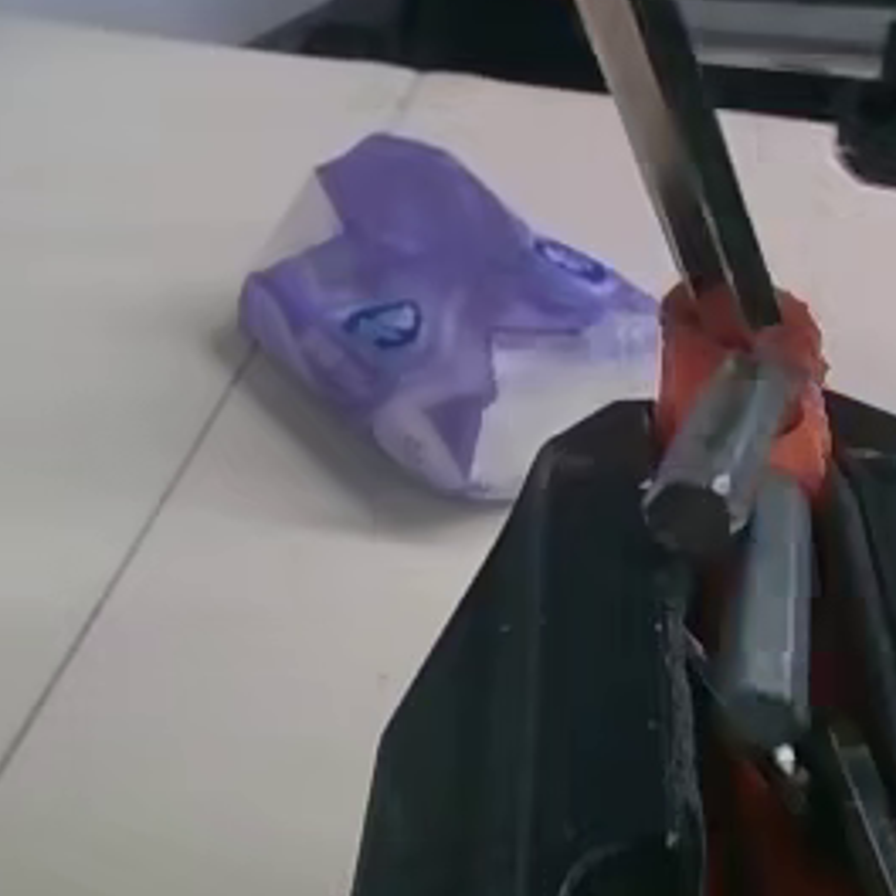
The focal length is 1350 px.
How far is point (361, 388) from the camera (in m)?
0.37
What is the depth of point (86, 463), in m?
0.36
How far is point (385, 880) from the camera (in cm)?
6.0
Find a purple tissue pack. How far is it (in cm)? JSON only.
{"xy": [463, 334], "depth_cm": 36.1}
